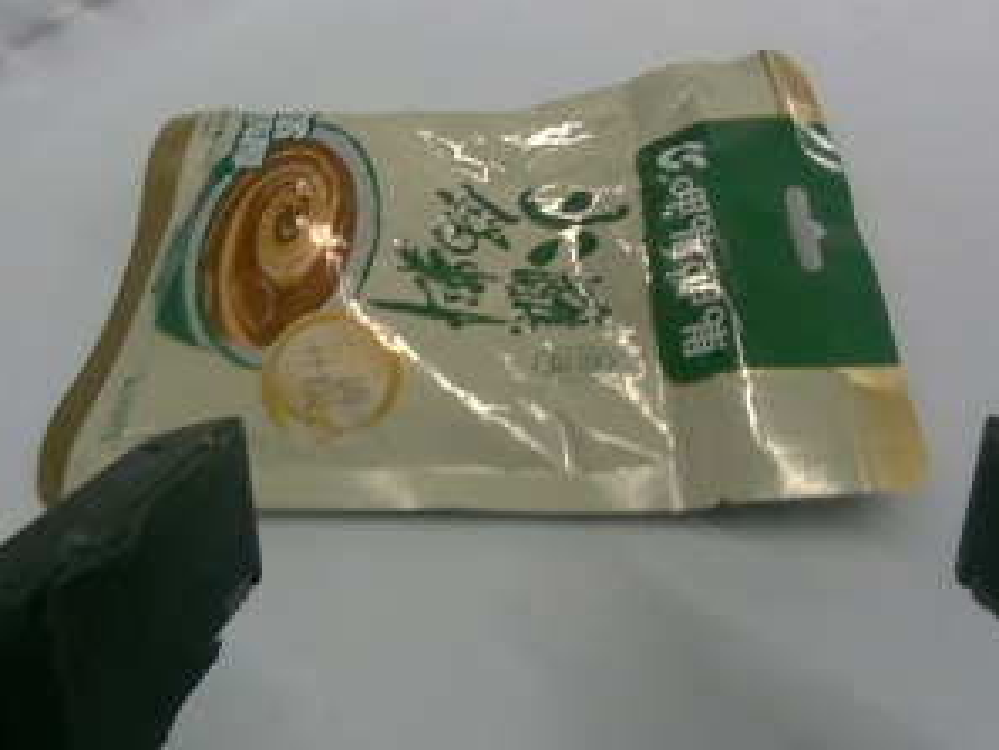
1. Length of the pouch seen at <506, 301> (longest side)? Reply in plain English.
I'd say 173 mm.
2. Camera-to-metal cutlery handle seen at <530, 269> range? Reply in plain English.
No metal cutlery handle in view, so I can't say.
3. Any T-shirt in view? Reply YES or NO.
NO.
